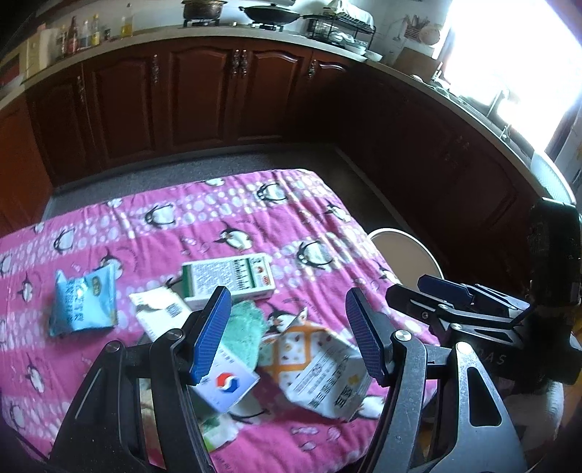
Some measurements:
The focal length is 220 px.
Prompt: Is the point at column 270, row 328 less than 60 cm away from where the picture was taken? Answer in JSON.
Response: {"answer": true}

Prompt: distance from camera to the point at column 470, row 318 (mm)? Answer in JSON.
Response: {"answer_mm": 95}

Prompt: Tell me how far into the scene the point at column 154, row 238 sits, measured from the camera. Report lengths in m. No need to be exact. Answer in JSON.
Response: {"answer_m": 0.28}

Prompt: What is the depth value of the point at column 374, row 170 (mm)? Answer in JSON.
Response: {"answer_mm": 1360}

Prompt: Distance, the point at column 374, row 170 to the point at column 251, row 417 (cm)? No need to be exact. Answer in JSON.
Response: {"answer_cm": 148}

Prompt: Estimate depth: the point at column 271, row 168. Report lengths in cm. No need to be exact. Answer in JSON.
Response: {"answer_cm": 135}

